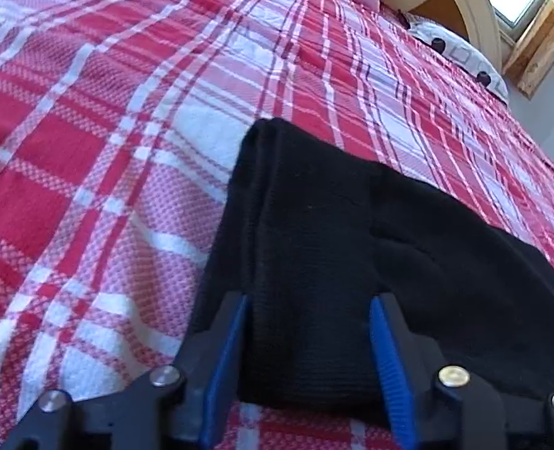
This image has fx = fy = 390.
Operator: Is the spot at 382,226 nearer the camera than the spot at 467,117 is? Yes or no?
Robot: Yes.
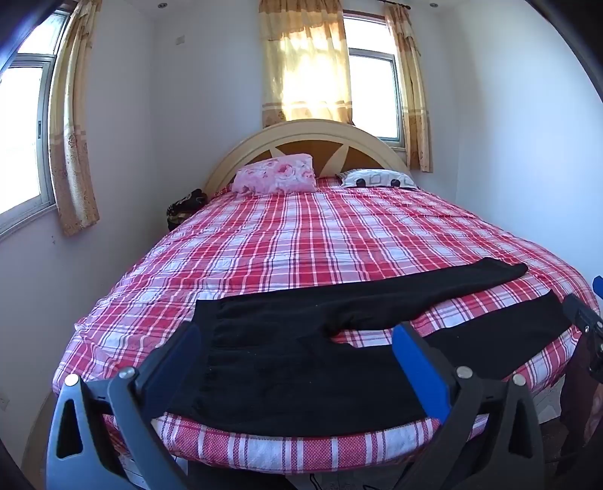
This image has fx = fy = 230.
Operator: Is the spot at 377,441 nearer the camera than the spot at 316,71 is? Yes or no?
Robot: Yes.
